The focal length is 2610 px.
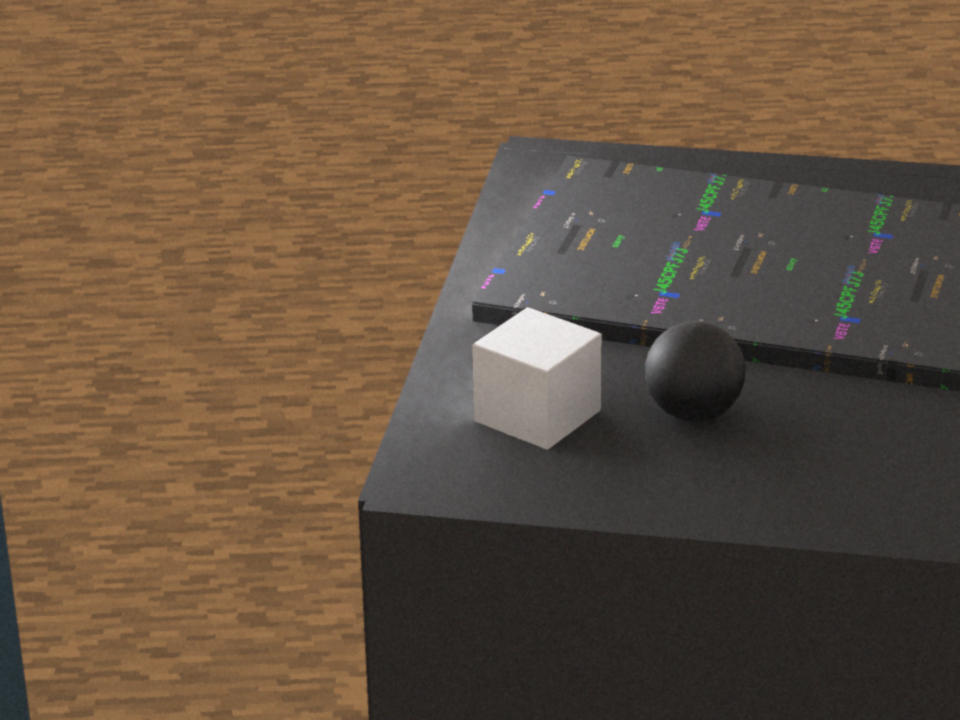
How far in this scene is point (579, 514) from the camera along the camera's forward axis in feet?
3.475

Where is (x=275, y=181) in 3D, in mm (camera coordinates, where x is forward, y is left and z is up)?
(4274, 335, 292)

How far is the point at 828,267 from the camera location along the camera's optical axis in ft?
3.985

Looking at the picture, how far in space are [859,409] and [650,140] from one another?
3282 mm

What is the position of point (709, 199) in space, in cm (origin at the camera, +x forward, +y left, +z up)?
(127.6, -11.2, 7.9)

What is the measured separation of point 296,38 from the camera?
4.773 m

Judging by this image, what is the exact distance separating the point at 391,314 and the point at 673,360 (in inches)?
110.31

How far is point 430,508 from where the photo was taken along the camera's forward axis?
3.493 feet

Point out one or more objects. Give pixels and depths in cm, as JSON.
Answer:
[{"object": "cube", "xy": [537, 377], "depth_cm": 108.7}]

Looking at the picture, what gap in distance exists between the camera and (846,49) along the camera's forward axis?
4690mm

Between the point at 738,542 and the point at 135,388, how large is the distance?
2743 millimetres

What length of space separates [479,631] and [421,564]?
0.129 feet

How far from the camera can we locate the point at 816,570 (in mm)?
1039

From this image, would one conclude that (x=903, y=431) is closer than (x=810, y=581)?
No

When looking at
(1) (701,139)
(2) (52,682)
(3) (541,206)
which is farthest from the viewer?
(1) (701,139)

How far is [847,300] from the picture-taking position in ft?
3.897

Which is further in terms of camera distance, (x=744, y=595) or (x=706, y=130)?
(x=706, y=130)

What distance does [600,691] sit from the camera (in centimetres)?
109.0
